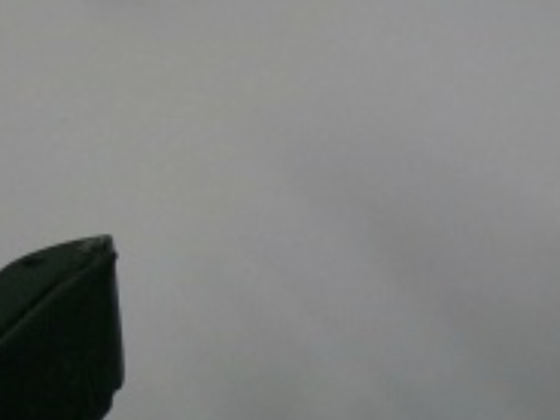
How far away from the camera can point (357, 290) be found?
0.168 meters

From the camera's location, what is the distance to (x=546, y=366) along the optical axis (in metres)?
0.148

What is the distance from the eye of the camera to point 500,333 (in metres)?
0.154

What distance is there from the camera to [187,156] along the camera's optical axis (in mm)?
203

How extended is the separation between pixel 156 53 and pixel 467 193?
4.67 inches

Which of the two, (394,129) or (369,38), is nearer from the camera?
(394,129)

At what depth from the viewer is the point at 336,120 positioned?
0.670 ft

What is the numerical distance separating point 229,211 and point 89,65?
84mm

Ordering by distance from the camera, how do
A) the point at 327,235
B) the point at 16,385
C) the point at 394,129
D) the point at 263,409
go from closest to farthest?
the point at 16,385 < the point at 263,409 < the point at 327,235 < the point at 394,129

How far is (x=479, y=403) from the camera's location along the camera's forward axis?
0.477 ft

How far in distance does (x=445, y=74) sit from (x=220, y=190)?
0.082m

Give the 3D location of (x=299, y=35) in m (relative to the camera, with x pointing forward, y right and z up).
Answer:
(0.231, 0.007, 0.061)

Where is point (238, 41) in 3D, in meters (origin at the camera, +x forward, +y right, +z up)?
(0.233, -0.013, 0.058)

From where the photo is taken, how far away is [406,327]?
159 mm

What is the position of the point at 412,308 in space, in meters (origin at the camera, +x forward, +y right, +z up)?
(0.162, 0.033, -0.025)

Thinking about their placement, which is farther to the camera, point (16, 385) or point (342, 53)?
point (342, 53)

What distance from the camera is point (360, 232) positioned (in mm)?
178

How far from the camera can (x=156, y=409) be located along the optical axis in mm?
157

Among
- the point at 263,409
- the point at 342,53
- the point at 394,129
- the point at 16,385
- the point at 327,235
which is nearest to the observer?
the point at 16,385

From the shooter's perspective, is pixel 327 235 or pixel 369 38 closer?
pixel 327 235

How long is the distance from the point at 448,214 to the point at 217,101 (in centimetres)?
8.4

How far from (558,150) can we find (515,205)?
0.025 m

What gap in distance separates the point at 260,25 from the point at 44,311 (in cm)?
17.9
